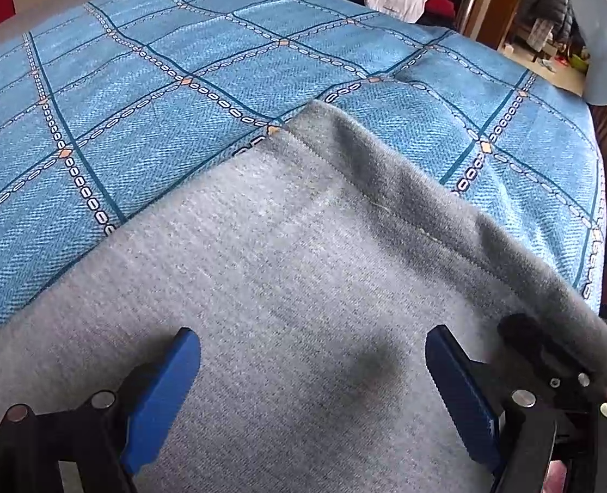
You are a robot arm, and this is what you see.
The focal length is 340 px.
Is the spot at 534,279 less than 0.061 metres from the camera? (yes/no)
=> No
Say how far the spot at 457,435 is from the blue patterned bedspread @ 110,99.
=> ~0.363 metres
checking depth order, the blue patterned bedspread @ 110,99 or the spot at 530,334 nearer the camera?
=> The spot at 530,334
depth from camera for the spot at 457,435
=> ~0.115 metres
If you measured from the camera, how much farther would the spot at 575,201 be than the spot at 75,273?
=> ~0.090 metres
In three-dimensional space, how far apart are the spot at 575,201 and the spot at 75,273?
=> ~0.355 metres
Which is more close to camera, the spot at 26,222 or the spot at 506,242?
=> The spot at 506,242
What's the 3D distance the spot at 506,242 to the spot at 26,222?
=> ~0.296 metres
